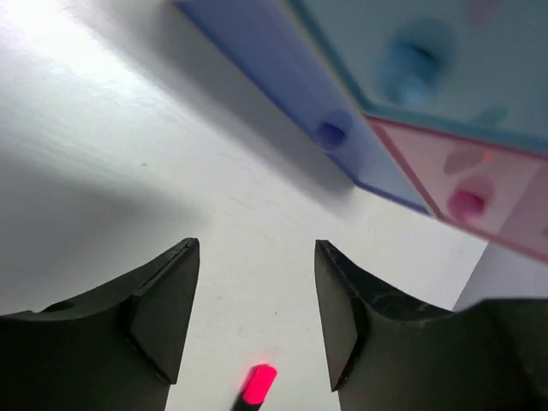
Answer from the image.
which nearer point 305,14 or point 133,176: Point 305,14.
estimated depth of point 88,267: 18.5 cm.
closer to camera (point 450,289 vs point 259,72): Point 259,72.
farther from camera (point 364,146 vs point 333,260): Point 364,146.
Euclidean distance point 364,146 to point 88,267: 17.5 cm.
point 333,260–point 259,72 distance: 12.3 cm.
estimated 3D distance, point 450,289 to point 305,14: 71.5 cm.
